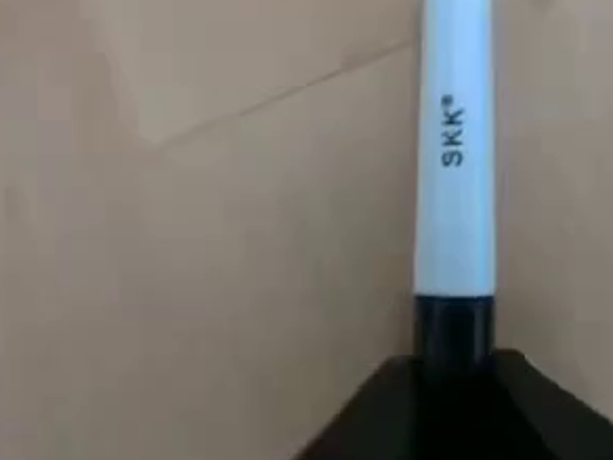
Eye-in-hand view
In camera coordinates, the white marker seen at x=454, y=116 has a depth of 82 millimeters.
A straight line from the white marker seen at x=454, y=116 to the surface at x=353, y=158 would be 13 millimeters long.
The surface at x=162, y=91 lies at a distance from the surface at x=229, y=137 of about 10 millimeters.
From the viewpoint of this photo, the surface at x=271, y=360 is 88 millimeters away.
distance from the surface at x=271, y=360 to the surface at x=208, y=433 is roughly 13 millimeters
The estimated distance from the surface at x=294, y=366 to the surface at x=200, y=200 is 24 millimeters.
